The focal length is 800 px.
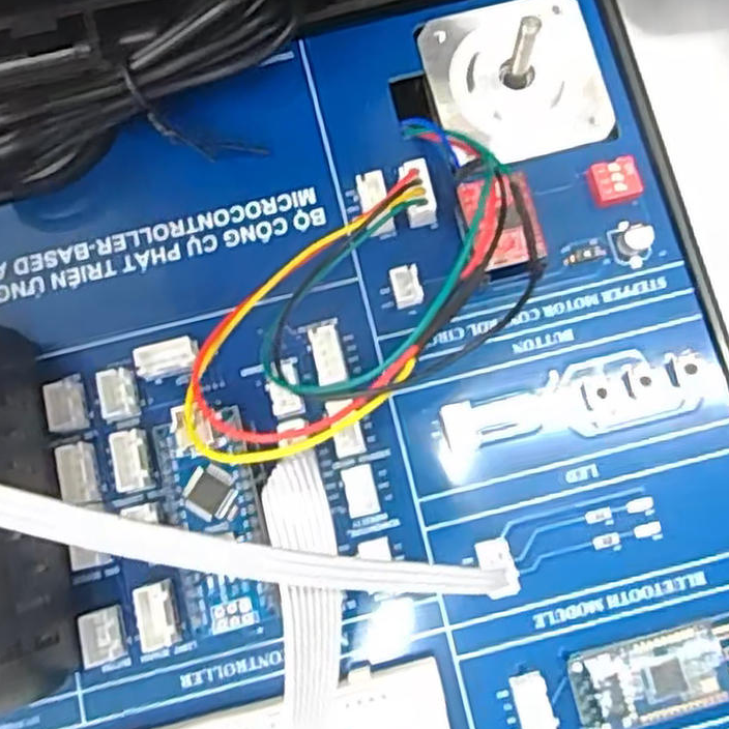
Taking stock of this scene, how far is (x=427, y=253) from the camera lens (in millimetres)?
188

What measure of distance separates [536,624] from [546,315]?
6.8cm

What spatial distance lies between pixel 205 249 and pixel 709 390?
0.122 m

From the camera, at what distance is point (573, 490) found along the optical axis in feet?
0.584

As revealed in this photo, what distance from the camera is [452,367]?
18.4 cm

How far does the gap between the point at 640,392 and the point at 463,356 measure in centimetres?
4.1

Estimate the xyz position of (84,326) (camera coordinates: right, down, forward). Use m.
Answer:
(-0.066, -0.010, 0.191)

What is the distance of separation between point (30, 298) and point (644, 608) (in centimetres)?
15.6

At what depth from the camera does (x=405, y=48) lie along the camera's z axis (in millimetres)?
196

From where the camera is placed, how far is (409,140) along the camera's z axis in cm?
19.1

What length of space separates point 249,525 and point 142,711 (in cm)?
4.7

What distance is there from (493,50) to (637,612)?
0.135 m

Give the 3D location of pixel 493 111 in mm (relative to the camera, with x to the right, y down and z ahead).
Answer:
(32, -62, 190)

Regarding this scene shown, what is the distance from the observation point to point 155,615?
17.6cm

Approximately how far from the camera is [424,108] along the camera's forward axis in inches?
7.62

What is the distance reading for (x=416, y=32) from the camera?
19.6 cm

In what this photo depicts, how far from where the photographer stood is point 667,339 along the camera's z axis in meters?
0.182

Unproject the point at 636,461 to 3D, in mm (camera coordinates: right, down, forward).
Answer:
(61, 21, 177)
